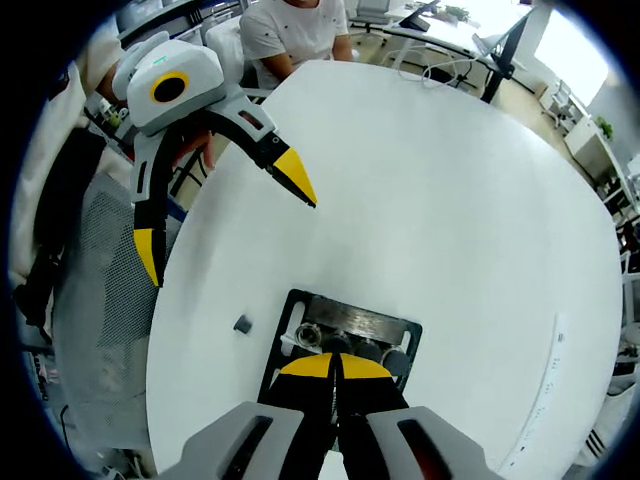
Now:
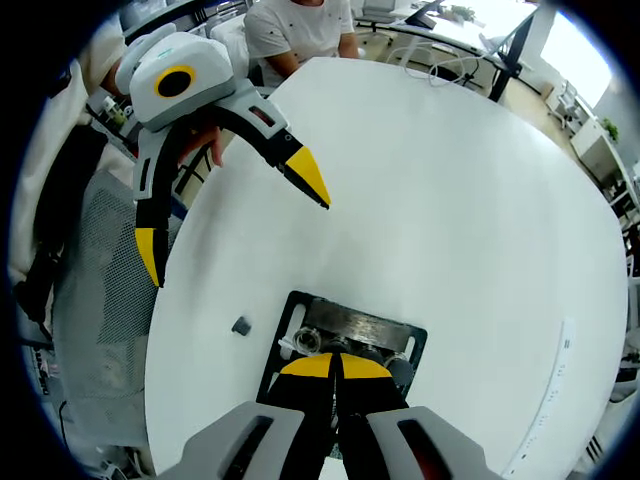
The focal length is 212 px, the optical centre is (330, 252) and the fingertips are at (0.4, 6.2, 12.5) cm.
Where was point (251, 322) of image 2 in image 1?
[252, 320]
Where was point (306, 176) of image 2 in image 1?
[293, 177]
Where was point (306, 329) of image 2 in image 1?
[307, 324]
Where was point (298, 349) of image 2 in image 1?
[300, 344]
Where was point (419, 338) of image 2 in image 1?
[414, 332]
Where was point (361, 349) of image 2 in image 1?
[359, 342]
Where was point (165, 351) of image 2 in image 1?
[165, 351]
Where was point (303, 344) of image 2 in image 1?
[304, 339]
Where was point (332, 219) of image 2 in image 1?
[325, 219]
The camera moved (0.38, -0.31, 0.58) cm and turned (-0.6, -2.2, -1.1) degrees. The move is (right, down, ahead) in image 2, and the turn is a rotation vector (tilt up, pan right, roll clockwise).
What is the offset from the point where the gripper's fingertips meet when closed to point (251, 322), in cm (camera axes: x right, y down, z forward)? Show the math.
In image 1: (252, 320)
Lens distortion: small
Without the rotation = (252, 320) rotated by (0.6, 2.2, 1.1) degrees = (260, 315)
Disparity in x = 260 - 251 = 9 px, too small to triangulate
Depth by eye ≈ 19.4 cm
Right of the camera ≈ -8.0 cm
Down from the camera ≈ 7.0 cm
From the fingertips = (right, down, depth) - fingertips = (-8.0, 7.0, 19.4) - (0.4, 6.2, 12.5) = (-8.4, 0.8, 6.9) cm
Between the fingers? no
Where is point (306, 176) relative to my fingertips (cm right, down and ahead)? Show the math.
In image 1: (293, 177)
Lens distortion: small
Without the rotation = (293, 177) rotated by (0.6, 2.2, 1.1) degrees = (303, 174)
Disparity in x = 303 - 306 = -3 px, too small to triangulate
Depth by eye ≈ 14.4 cm
Right of the camera ≈ -1.7 cm
Down from the camera ≈ -5.4 cm
From the fingertips = (right, down, depth) - fingertips = (-1.7, -5.4, 14.4) - (0.4, 6.2, 12.5) = (-2.1, -11.6, 1.9) cm
Between the fingers? no
